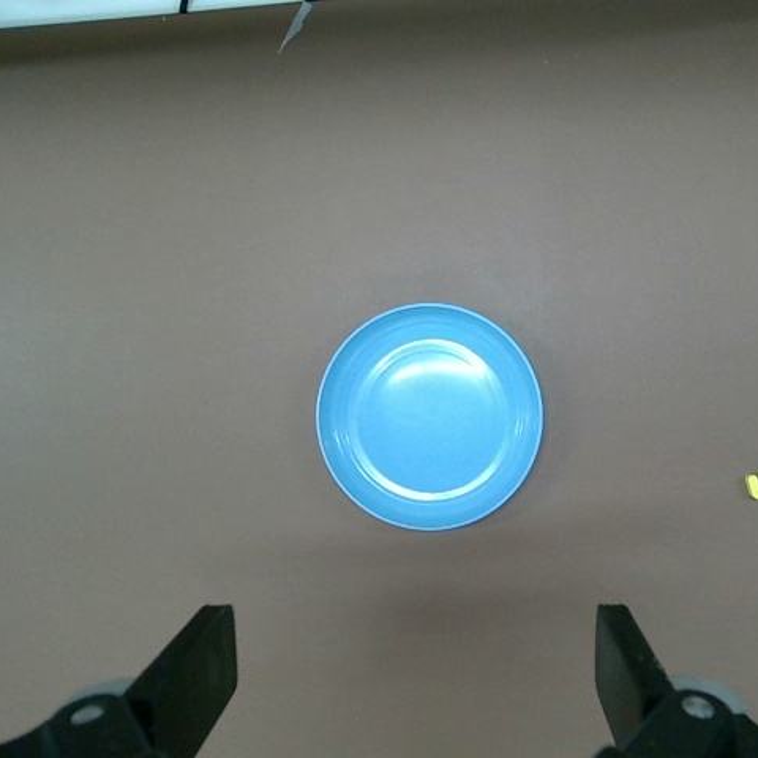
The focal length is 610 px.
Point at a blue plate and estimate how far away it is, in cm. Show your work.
Pixel: (428, 394)
Edge pixels: (430, 303), (430, 529)
Size in the image = 529 - 303 = 226 px
Physical size ~ 19.9 cm
Depth = focal length * physical size / size in the image = 610 * 19.9 / 226 = 53.7 cm
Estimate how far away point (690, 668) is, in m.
0.544
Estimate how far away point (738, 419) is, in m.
0.548
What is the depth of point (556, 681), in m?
0.548
